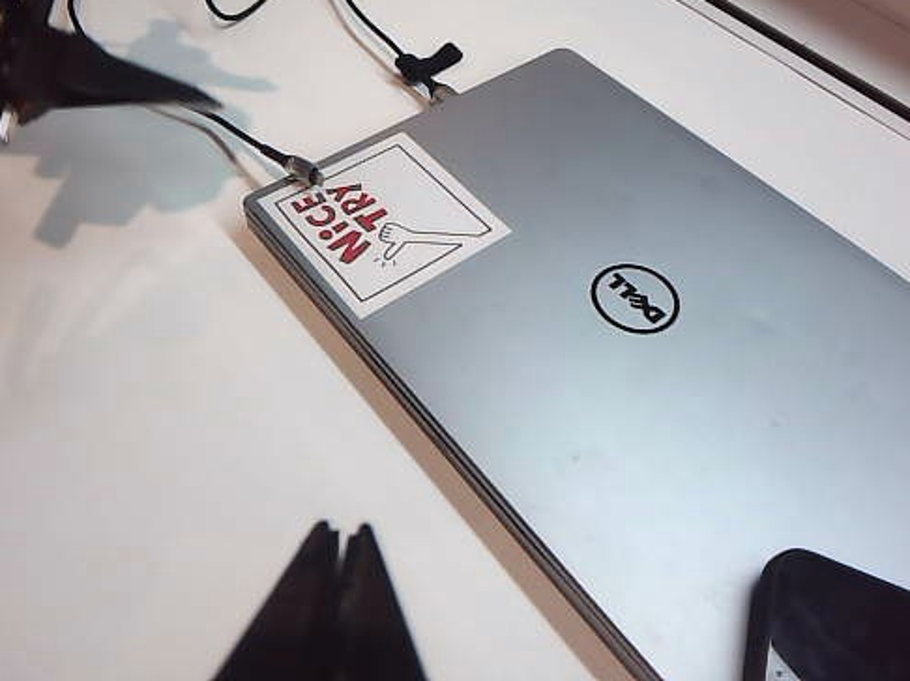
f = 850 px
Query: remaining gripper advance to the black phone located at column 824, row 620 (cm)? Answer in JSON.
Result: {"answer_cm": 11.7}
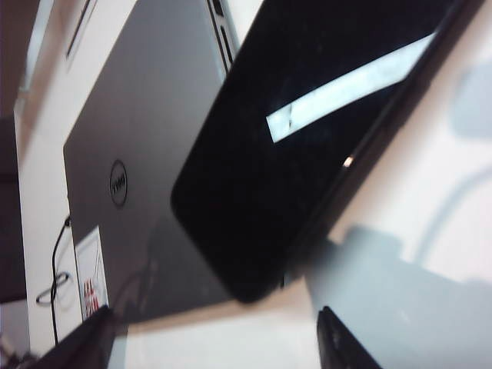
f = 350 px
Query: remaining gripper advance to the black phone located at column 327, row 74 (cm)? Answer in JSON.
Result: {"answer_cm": 8.0}
